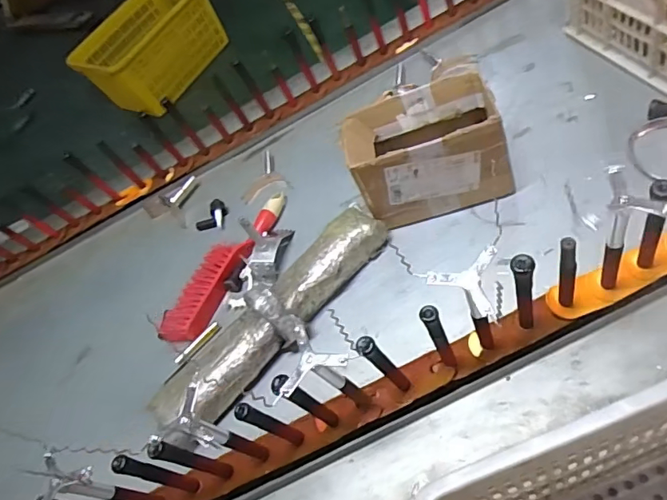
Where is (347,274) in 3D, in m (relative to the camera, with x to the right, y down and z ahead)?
(0.020, 0.036, 0.743)

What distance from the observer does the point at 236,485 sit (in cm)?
64.4

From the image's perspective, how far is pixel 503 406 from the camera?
0.578m

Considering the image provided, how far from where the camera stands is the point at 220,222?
0.957 m

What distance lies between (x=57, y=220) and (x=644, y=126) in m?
1.157

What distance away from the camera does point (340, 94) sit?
1.014 m

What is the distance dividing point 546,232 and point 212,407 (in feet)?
1.711

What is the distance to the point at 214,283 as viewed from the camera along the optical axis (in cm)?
83.4

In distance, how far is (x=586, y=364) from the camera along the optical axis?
0.567 metres

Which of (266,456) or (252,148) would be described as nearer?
(266,456)

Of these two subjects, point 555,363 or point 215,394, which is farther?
point 215,394

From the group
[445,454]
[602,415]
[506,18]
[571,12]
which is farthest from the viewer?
[506,18]

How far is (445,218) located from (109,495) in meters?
0.568

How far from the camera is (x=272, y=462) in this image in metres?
0.631

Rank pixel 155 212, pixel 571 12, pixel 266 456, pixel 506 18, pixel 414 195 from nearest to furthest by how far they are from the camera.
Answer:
pixel 266 456
pixel 414 195
pixel 571 12
pixel 506 18
pixel 155 212

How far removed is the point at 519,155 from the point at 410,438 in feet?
1.499

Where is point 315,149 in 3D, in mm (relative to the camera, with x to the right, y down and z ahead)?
(-34, -192, 954)

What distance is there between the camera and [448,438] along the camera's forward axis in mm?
578

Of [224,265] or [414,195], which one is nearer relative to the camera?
[414,195]

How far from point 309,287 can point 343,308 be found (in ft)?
0.197

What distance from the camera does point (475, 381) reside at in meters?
0.599

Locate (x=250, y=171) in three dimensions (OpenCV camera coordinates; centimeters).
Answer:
(-17.5, -16.6, 105.4)

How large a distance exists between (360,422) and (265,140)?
0.640m
